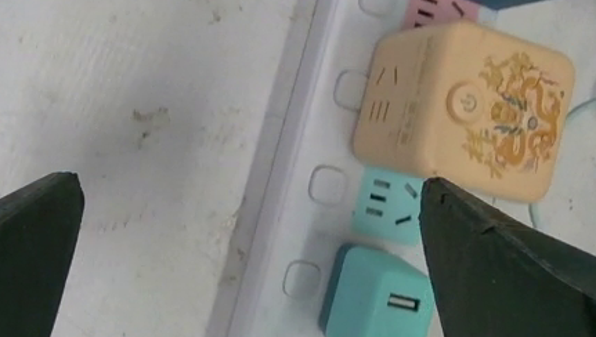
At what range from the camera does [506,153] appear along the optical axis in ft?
0.693

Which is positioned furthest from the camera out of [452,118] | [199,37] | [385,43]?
[199,37]

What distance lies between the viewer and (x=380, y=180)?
0.263 metres

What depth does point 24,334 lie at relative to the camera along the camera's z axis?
0.118m

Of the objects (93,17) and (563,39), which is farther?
(563,39)

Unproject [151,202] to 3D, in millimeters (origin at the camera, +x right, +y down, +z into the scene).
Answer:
(-66, 15, 268)

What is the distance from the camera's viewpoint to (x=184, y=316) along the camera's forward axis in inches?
10.93

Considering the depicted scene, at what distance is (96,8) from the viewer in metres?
0.252

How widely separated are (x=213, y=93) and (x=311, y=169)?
0.058 metres

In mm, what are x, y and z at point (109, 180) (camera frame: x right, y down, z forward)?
(-83, 5, 262)

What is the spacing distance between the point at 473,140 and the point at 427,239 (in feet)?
0.238

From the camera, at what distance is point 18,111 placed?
0.249m

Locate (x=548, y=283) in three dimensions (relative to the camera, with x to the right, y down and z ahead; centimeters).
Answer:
(3.4, 1.6, 8.4)

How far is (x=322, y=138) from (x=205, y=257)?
0.258 feet

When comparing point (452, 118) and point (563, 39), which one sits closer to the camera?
point (452, 118)

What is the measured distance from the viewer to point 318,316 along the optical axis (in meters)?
0.262

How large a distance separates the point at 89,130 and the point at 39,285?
14.4 centimetres

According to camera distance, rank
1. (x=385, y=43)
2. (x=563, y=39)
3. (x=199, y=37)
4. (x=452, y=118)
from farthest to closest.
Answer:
(x=563, y=39) → (x=199, y=37) → (x=385, y=43) → (x=452, y=118)

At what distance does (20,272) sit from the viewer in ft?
0.375

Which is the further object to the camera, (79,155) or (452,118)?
(79,155)

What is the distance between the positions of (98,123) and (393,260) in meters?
0.137

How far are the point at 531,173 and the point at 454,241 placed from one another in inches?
4.14

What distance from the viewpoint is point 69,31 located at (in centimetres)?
25.1
